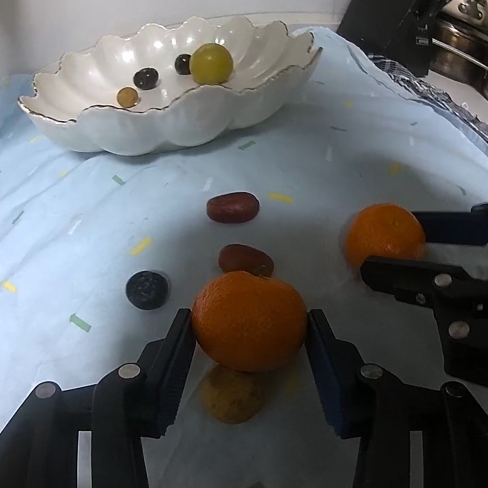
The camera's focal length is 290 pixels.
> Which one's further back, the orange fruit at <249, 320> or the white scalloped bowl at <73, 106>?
Of the two, the orange fruit at <249, 320> and the white scalloped bowl at <73, 106>, the farther is the white scalloped bowl.
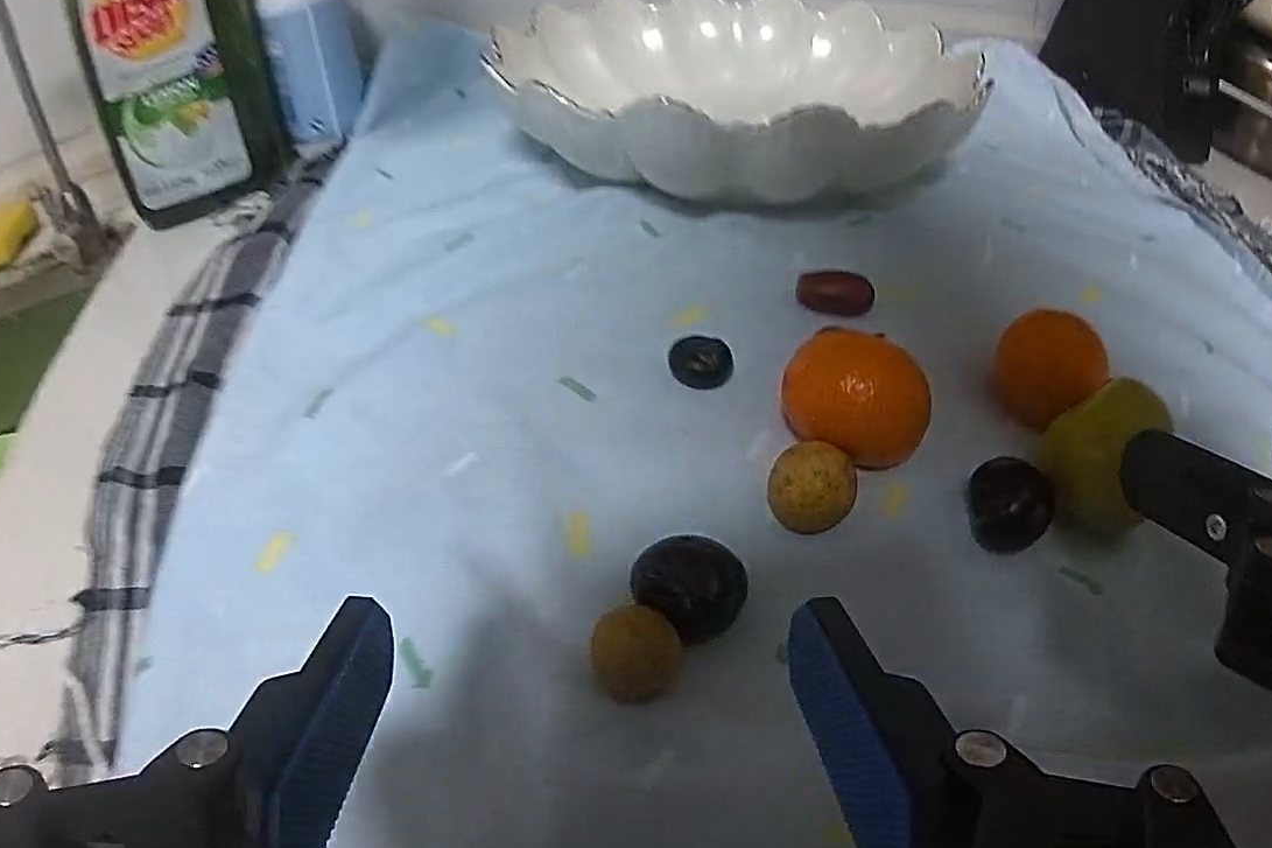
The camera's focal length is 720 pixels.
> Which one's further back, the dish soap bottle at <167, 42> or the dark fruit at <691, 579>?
Of the two, the dish soap bottle at <167, 42> and the dark fruit at <691, 579>, the farther is the dish soap bottle.
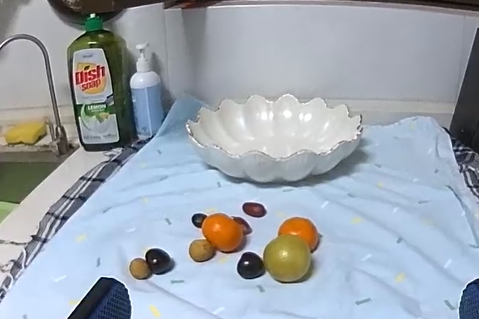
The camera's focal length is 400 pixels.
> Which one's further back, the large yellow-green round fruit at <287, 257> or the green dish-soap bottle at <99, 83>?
Of the two, the large yellow-green round fruit at <287, 257> and the green dish-soap bottle at <99, 83>, the farther is the green dish-soap bottle.
